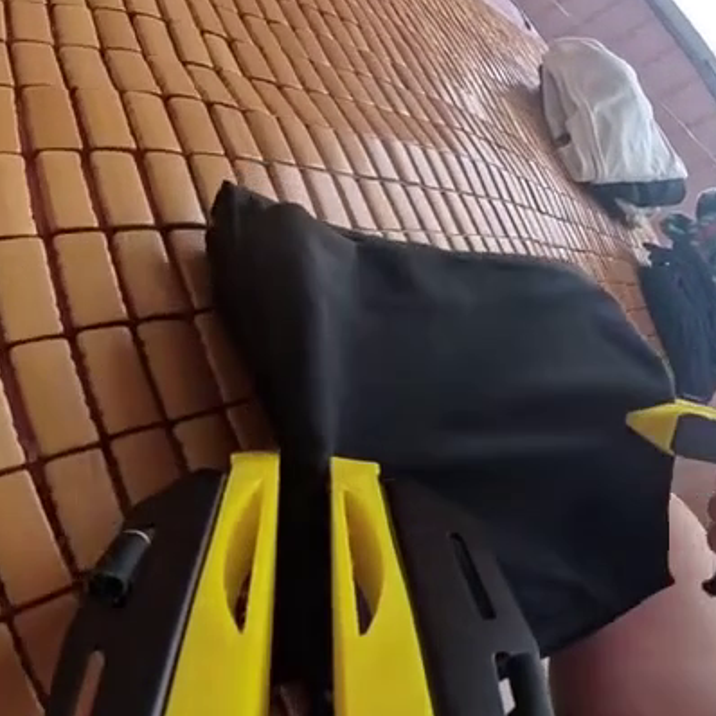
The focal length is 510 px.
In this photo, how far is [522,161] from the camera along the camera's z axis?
602 mm

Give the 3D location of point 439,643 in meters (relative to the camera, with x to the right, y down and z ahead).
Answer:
(0.014, 0.044, 0.071)

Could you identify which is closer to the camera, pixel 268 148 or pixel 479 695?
pixel 479 695

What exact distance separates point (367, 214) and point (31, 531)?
0.257m

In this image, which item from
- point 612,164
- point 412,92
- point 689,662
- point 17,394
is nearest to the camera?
point 17,394

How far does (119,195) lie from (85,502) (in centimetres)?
12.6

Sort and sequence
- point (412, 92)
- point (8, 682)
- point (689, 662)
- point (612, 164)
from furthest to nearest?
point (612, 164) → point (412, 92) → point (689, 662) → point (8, 682)

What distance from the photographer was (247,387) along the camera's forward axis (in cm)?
20.1

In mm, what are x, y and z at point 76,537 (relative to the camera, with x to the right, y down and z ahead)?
(-88, 53, 135)

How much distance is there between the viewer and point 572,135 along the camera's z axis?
743mm

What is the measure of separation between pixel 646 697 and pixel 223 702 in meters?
0.397

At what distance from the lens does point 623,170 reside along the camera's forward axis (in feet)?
2.492

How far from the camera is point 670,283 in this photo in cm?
80.4

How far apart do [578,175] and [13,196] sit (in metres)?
0.780

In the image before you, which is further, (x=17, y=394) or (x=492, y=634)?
(x=17, y=394)

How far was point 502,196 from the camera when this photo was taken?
1.623ft

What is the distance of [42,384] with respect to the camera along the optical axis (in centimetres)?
14.7

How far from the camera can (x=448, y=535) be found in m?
0.095

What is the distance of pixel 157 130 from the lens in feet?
0.729

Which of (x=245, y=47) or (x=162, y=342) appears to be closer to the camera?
(x=162, y=342)

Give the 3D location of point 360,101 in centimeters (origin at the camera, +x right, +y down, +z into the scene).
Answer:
(0.5, -20.3, 38.0)

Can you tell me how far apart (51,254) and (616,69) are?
898mm

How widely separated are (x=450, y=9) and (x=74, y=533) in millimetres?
886
